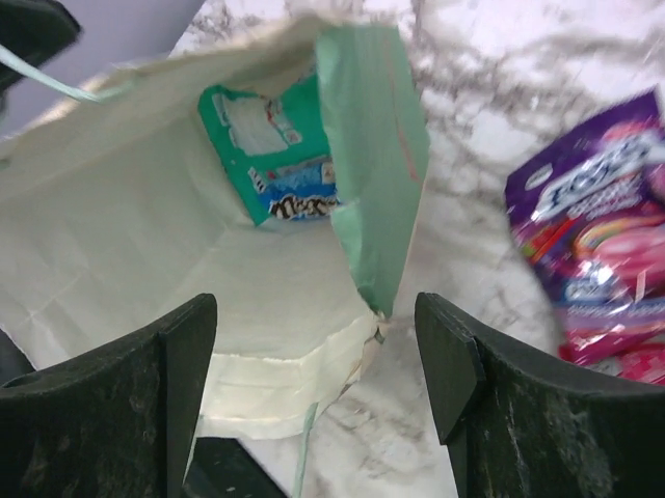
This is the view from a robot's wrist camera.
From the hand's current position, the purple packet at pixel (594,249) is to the right.
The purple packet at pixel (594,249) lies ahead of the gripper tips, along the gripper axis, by 8.9 cm.
